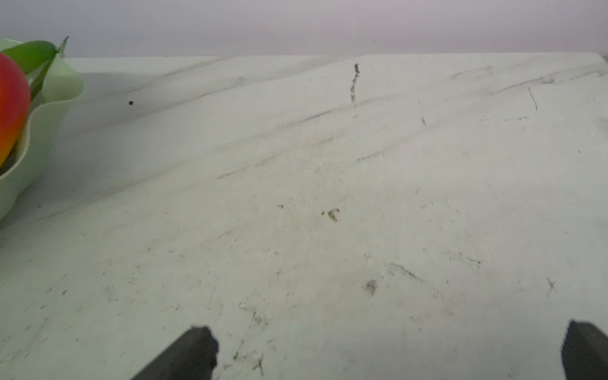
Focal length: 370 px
* **camera-nearest of the surface at (146, 165) and the surface at (443, 235):** surface at (443, 235)
* **the surface at (19, 147) camera range (mm):** 253
* **estimated 3D distance, the surface at (146, 165) to the surface at (443, 235) (mm):** 229
* **the surface at (81, 144) distance from viewpoint (mm):** 352
* **Distance (the surface at (557, 198), the surface at (81, 144)) (mm):** 374
* **depth to the surface at (87, 269) (mm):** 261
* **the surface at (557, 198) distance from lens (mm):** 232
